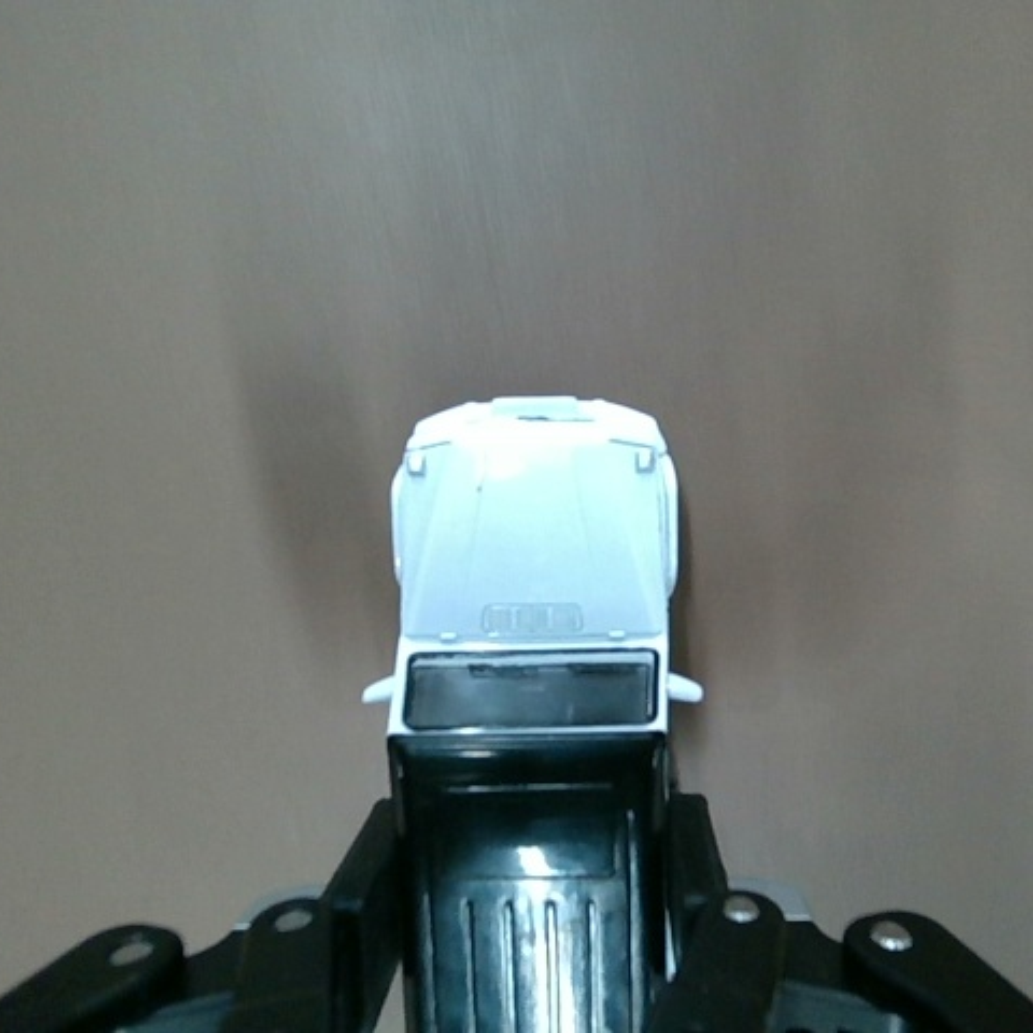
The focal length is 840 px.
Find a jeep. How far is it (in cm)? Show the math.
Position in the image: (534, 564)
Edges: (390, 715), (668, 715)
Size in the image = 668 - 390 = 278 px
Actual size ≈ 4.3 cm
Distance from the camera = focal length × actual size / size in the image = 840 × 4.3 / 278 = 13.0 cm
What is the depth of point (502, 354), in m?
0.167
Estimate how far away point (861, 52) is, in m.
0.160
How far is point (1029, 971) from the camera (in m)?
0.186
